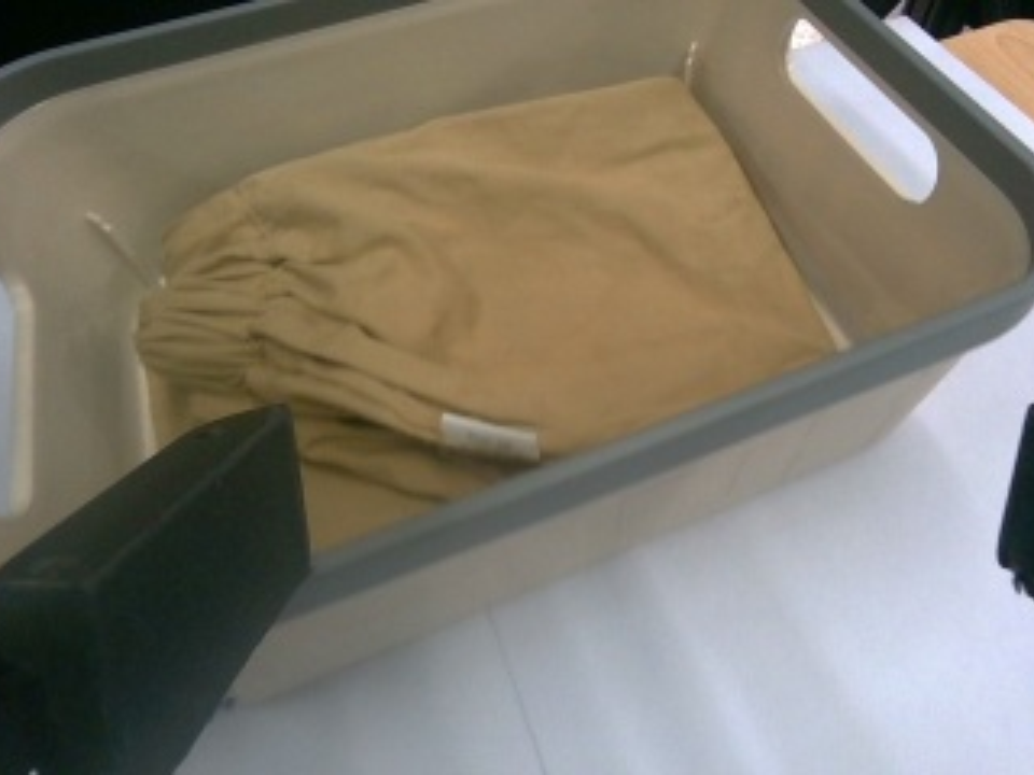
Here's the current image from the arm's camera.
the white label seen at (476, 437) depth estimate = 7.6 inches
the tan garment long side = 8.7 inches
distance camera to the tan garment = 9.4 inches
